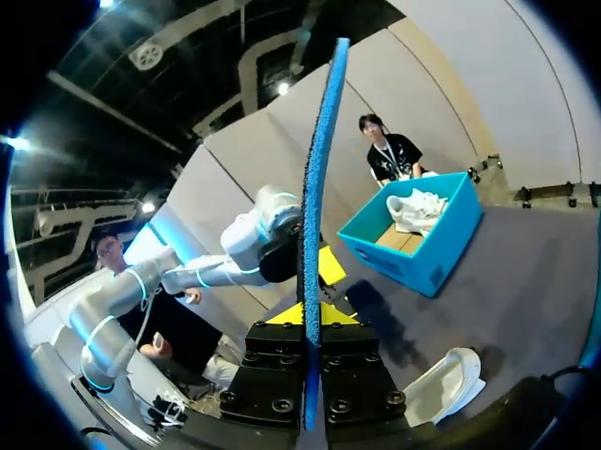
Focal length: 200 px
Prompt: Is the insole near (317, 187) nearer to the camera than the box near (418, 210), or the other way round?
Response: insole

